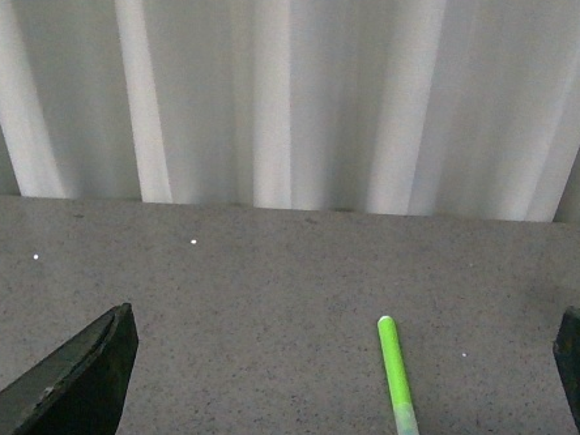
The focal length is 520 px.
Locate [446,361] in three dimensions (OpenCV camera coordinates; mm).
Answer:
(134, 124, 446)

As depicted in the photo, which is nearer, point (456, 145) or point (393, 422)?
point (393, 422)

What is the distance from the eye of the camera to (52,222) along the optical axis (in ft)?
2.054

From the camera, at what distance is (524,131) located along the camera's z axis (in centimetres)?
60.8

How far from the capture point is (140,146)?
2.046ft

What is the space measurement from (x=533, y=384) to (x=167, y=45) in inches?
18.98

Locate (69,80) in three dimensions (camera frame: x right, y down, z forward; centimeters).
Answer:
(-26.0, -16.2, 61.5)

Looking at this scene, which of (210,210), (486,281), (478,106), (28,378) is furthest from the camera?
(210,210)

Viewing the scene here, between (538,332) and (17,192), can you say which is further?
(17,192)

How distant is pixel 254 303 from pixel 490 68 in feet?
1.213

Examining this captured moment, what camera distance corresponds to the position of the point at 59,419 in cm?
7.3

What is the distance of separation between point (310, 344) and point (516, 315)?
20.6cm

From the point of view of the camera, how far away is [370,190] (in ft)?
2.154

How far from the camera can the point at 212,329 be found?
1.552ft

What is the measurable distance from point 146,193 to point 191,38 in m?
0.205

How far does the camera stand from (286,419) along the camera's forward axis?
0.391 metres

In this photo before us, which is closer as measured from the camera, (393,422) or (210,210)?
(393,422)

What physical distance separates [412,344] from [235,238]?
0.793 feet

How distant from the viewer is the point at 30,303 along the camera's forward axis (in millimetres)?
497

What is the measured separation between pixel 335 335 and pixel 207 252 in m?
0.185

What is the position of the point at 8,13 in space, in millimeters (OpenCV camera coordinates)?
(-294, -213, 542)

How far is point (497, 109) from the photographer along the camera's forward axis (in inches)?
23.95

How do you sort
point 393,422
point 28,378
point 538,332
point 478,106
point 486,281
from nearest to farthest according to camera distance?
1. point 28,378
2. point 393,422
3. point 538,332
4. point 486,281
5. point 478,106
